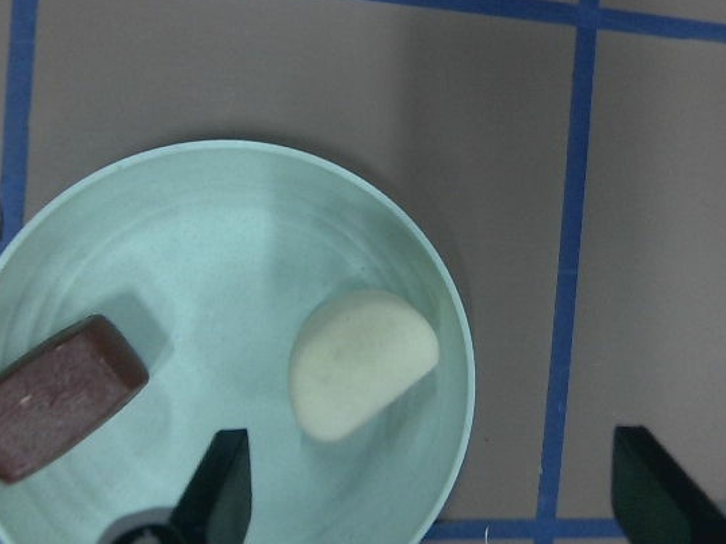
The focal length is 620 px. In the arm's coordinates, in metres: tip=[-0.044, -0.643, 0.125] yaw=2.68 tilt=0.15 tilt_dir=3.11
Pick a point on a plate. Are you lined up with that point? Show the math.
Plate: at (208, 246)
Where the gripper would land: (384, 366)
Gap right in the picture ≈ -0.069 m
Gap up in the picture ≈ 0.044 m
Picture right, in the arm's axes = (cos(yaw), sin(yaw)) = (cos(2.68), sin(2.68)) = (-0.895, 0.445)
Picture up, in the arm's axes = (-sin(yaw), cos(yaw)) = (-0.445, -0.895)
Move = gap right * picture right + gap up * picture up = -0.069 * (-0.895, 0.445) + 0.044 * (-0.445, -0.895) = (0.042, -0.070) m
New position = tip + move = (-0.044, -0.643) + (0.042, -0.070) = (-0.002, -0.713) m
Distance to move = sqrt(0.042^2 + (-0.070)^2) = 0.082 m
Lined up (within 0.02 m)? 0.082 >= 0.02, so no
